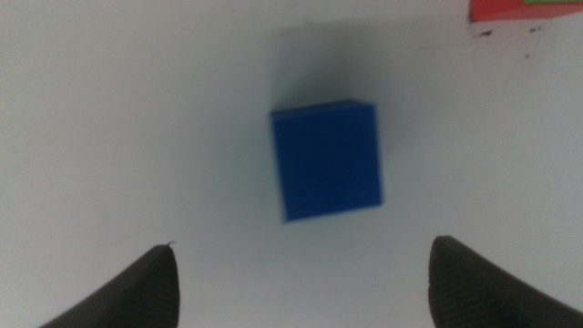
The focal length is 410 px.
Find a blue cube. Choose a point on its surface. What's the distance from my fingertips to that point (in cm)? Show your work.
Where the fingertips would meet: pixel (308, 265), depth ≈ 11.9 cm
Blue cube: pixel (324, 133), depth ≈ 19.5 cm
Forward = object depth - fingertip depth = 19.5 - 11.9 = 7.6 cm
Right of the fingertips ≈ 1.0 cm
Down from the fingertips ≈ -4.4 cm
Straight-line distance = √(forward² + right² + down²) = √(7.6² + 1.0² + (-4.4)²) = 8.8 cm
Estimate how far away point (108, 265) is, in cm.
25.2
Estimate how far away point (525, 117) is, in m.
0.25
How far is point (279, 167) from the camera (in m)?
0.20
